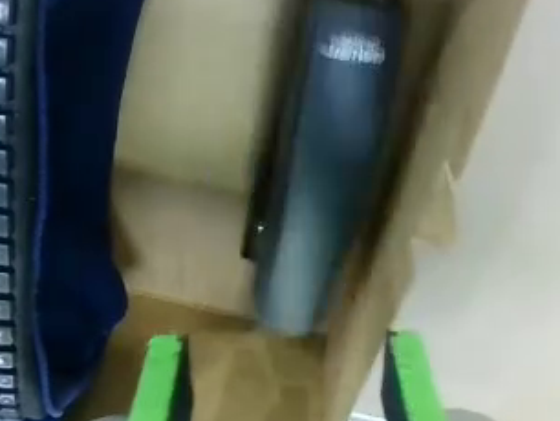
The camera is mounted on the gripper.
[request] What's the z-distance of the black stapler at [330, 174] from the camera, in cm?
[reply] about 19.7 cm
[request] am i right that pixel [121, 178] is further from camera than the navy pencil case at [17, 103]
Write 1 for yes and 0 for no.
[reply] 1
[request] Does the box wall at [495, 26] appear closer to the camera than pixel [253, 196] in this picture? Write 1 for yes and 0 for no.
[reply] 1
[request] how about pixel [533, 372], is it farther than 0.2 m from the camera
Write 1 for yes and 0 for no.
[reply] 1
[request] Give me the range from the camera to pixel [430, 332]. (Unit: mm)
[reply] about 283 mm
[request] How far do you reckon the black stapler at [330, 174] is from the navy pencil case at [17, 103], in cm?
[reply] about 10.0 cm
